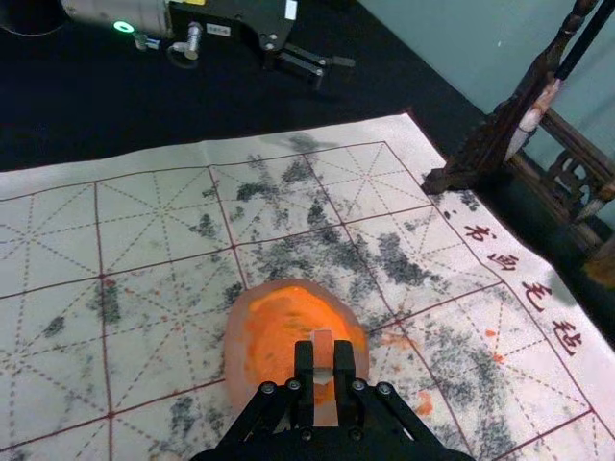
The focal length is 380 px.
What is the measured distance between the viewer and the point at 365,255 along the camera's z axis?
0.315 metres

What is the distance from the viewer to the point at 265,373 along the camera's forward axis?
0.760ft

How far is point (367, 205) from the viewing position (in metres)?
0.354

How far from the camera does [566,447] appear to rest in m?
0.234

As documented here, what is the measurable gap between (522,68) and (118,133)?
44.5 cm

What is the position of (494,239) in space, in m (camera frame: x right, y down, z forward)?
(0.171, 0.008, 0.341)

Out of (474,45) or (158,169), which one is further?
(474,45)

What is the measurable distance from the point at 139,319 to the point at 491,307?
0.841ft

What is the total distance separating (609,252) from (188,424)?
0.279 metres

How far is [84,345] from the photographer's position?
24.2 cm

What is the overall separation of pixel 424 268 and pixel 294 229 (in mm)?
113

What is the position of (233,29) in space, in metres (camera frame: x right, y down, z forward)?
(-0.056, -0.157, 0.292)

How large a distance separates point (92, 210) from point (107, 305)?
0.306ft

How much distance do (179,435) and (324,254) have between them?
163 mm

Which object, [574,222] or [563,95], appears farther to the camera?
[563,95]

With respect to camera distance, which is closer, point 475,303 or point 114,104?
point 475,303

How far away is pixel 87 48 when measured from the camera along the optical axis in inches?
18.37

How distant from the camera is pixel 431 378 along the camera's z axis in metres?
0.250

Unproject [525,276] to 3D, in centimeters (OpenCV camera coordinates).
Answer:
(18.0, 3.7, 30.8)

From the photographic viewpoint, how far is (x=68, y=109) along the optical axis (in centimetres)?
38.9

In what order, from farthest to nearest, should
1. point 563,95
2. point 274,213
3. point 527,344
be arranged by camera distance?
point 563,95, point 274,213, point 527,344

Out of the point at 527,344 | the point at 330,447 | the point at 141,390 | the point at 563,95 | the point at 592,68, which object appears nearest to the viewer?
the point at 330,447

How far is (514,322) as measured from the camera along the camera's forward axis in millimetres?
281
